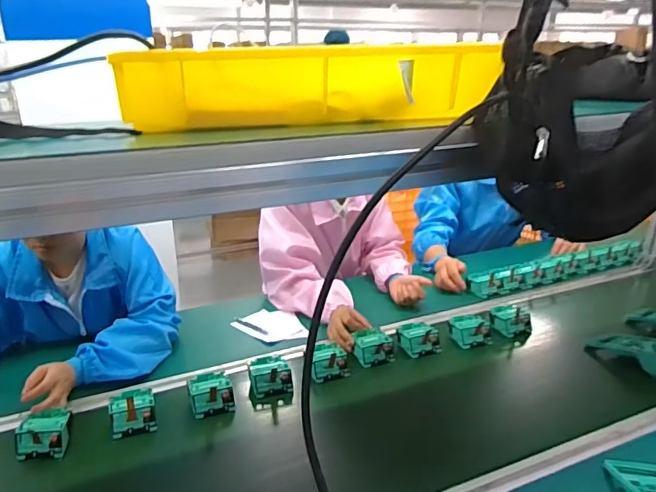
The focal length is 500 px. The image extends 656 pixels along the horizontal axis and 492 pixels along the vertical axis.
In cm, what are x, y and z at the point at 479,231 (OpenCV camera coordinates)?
(46.6, -4.0, 164.4)

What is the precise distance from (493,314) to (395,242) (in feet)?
1.25

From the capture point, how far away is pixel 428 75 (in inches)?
22.25

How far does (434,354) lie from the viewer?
102.7 cm

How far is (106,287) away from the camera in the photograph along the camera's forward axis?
3.265 feet

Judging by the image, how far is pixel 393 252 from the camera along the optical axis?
4.640 feet

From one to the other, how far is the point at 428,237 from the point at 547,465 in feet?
2.80

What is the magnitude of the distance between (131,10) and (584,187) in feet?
4.71

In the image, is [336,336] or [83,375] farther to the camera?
[336,336]

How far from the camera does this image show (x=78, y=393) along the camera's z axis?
85.3cm

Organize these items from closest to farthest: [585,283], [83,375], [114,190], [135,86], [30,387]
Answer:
[135,86], [30,387], [83,375], [114,190], [585,283]

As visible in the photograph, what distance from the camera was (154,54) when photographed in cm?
47.4

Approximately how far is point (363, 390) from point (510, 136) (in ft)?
1.97

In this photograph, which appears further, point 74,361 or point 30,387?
point 74,361

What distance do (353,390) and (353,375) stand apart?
0.104ft

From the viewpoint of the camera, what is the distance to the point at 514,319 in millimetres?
1118

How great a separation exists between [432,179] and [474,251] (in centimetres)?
117.8

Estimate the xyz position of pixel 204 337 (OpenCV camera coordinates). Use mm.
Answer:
(-377, 276, 1450)

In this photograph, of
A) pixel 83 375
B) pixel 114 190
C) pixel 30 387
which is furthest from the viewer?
pixel 114 190

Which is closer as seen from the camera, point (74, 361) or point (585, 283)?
point (74, 361)

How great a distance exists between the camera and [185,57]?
48.3 cm

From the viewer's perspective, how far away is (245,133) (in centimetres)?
55.3

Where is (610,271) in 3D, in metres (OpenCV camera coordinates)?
(0.755, 0.074, 1.448)
